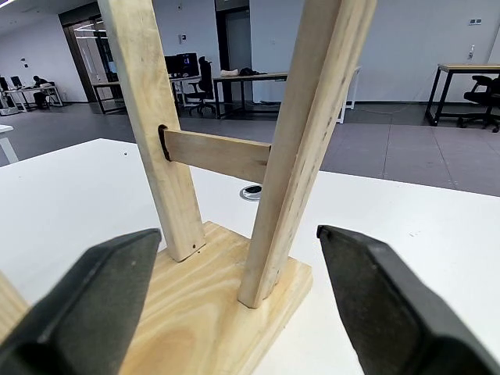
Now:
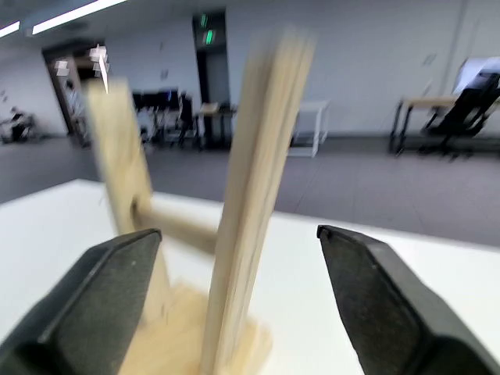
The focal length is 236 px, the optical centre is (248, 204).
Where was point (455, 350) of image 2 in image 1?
on the gripper
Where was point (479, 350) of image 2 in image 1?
on the gripper
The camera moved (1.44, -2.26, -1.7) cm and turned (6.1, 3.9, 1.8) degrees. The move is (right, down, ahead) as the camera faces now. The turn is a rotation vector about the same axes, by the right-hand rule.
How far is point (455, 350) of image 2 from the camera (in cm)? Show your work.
In image 1: it moves with the camera, so can't triangulate
Depth ≈ 4.8 cm
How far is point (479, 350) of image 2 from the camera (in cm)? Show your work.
In image 1: it moves with the camera, so can't triangulate
Depth ≈ 4.5 cm
